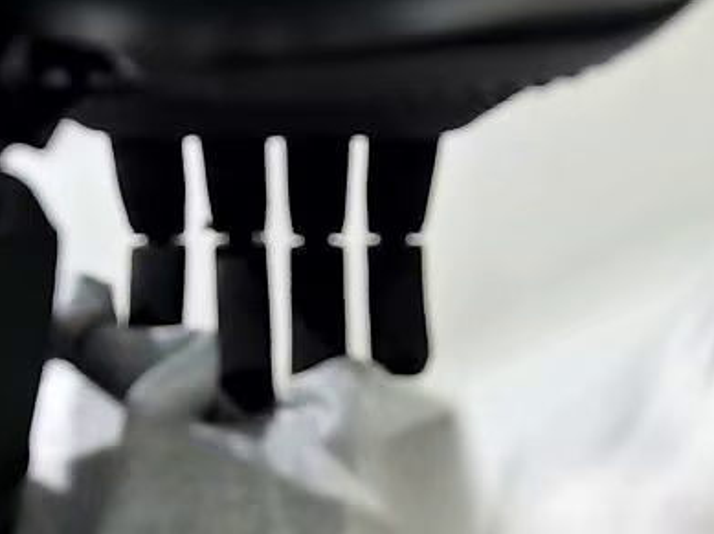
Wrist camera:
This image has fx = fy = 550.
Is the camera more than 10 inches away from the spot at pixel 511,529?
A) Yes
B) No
B) No
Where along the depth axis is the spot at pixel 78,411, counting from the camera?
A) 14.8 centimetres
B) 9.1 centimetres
B) 9.1 centimetres
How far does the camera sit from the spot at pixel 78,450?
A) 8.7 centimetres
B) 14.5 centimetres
A) 8.7 centimetres
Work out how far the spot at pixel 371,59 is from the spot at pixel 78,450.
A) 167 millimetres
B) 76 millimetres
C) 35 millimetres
B) 76 millimetres
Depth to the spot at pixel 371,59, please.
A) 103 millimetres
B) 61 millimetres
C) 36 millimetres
B) 61 millimetres
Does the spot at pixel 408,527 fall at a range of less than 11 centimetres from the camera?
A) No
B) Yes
A) No
